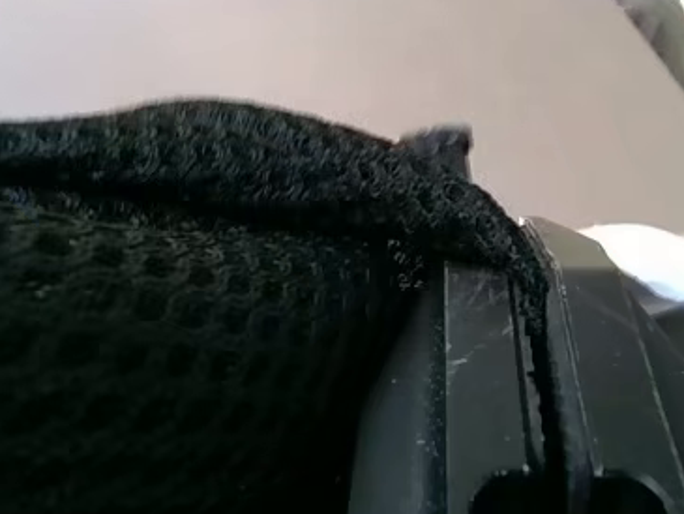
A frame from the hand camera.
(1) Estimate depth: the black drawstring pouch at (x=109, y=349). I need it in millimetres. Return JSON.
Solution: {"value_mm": 66}
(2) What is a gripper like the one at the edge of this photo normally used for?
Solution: Grasping and holding objects
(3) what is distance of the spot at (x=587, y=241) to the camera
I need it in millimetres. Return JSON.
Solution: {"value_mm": 90}
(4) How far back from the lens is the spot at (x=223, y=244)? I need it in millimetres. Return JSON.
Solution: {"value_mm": 72}
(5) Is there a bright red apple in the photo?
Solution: No, there is no bright red apple in view.
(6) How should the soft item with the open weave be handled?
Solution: Hold it gently and avoid snagging or pulling its mesh on sharp edges.
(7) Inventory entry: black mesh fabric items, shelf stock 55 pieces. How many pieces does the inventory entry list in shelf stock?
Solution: 55 pieces
